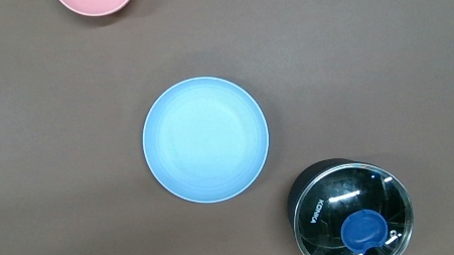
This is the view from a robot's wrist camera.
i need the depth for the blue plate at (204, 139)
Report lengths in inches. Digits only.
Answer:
25.1
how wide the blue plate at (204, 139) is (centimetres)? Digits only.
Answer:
20.1
